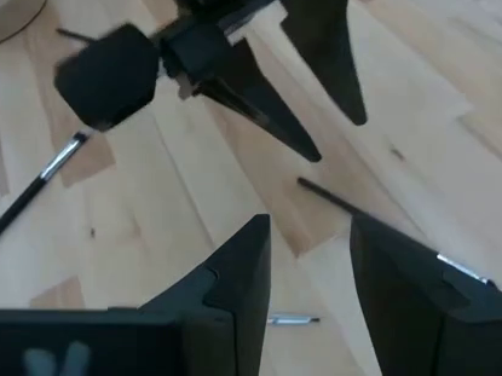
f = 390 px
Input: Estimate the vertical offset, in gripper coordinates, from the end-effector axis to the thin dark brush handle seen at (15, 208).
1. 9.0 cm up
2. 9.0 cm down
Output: 2. 9.0 cm down
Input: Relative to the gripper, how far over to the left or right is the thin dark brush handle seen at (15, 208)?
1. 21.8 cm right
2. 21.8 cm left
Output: 2. 21.8 cm left
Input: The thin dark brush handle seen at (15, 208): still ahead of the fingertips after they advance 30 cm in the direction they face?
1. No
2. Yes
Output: 1. No
